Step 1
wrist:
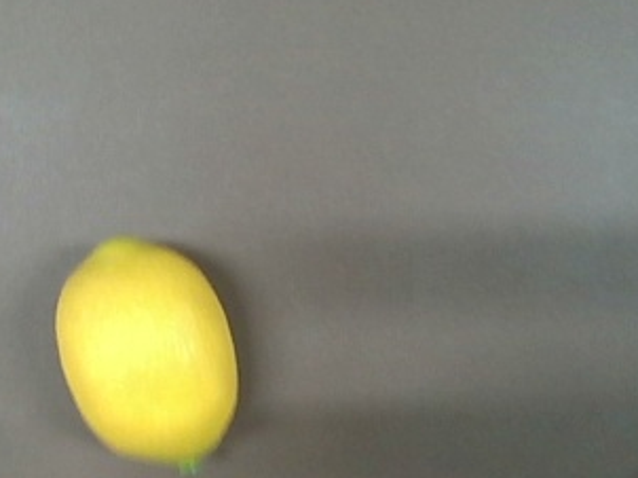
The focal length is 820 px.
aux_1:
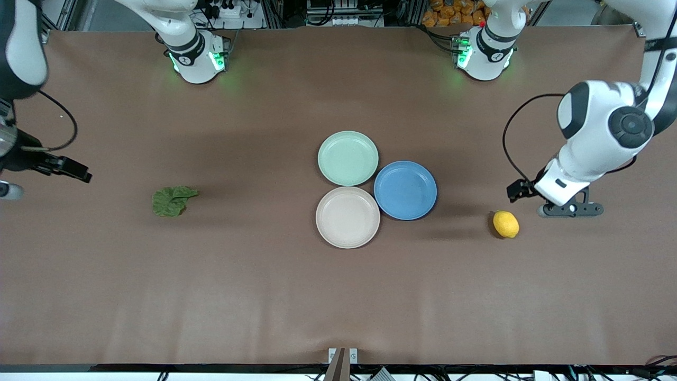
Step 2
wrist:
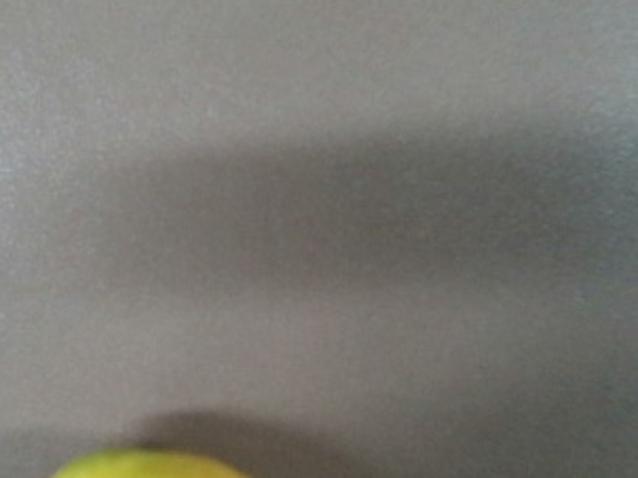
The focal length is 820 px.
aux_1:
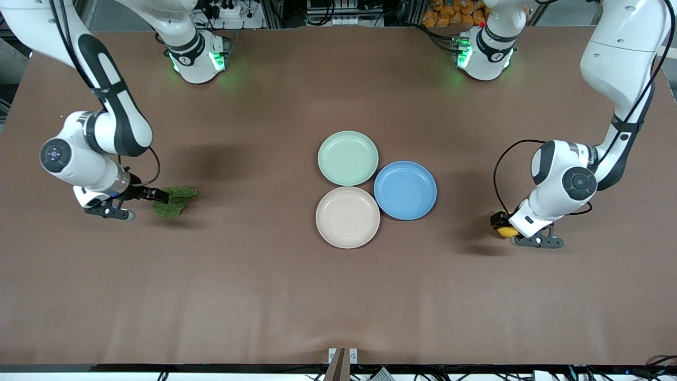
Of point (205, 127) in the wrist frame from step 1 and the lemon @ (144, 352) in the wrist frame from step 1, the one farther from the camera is point (205, 127) in the wrist frame from step 1.
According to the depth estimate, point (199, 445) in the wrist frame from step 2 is 17 cm from the camera.
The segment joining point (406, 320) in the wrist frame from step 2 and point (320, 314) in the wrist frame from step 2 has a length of 2 cm.
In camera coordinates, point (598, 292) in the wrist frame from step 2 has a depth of 18 cm.
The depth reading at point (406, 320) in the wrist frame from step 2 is 17 cm.
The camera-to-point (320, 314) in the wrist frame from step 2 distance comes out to 17 cm.
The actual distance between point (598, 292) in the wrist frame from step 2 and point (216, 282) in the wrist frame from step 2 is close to 8 cm.
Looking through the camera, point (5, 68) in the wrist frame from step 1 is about 33 cm away.
